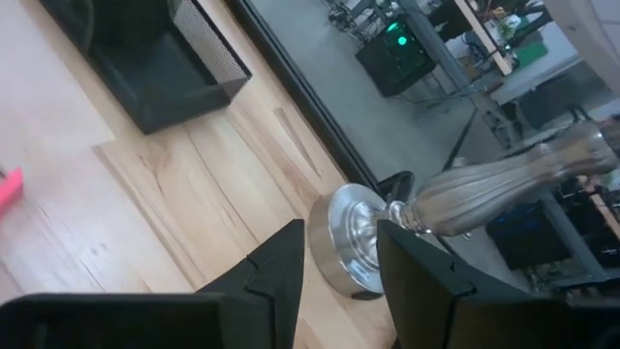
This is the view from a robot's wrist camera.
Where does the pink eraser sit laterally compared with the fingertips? Left 18.1 cm.
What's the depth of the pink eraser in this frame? 17.7 cm.
